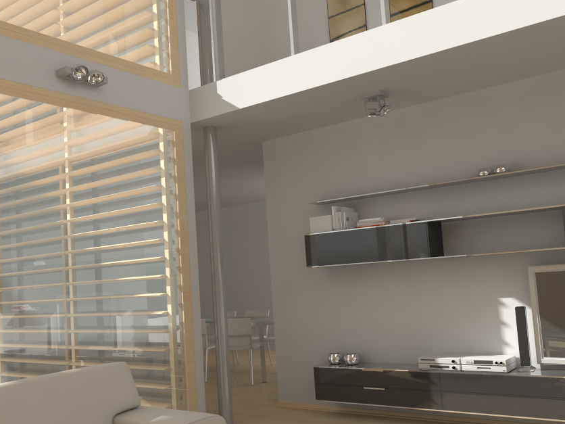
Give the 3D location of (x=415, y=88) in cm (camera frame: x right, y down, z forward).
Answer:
(105, -98, 479)

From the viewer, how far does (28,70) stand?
4.12m

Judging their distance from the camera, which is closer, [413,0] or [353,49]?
[353,49]

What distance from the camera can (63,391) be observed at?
312 centimetres

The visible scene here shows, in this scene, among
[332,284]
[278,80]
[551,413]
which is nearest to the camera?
[551,413]

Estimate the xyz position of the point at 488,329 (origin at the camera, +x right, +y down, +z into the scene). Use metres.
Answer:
(1.65, 0.94, 4.81)

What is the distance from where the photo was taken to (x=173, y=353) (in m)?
4.87

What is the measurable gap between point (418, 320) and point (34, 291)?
10.2ft

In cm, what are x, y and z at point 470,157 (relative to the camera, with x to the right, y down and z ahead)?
(155, -45, 497)

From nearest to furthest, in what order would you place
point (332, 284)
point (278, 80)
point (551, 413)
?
point (551, 413), point (278, 80), point (332, 284)

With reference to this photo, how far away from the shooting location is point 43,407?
2986 mm

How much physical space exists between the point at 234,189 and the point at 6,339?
5804mm

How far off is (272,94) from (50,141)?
173cm

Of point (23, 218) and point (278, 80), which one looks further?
point (278, 80)

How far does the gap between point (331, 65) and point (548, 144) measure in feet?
5.80

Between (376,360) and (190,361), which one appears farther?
(376,360)

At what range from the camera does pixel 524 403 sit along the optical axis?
14.2 feet

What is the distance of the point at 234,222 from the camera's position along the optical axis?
451 inches

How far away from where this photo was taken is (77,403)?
313 centimetres

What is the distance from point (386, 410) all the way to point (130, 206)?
2.84 metres

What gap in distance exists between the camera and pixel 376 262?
16.7 feet

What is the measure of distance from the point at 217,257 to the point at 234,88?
148 centimetres

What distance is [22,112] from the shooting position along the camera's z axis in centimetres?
405
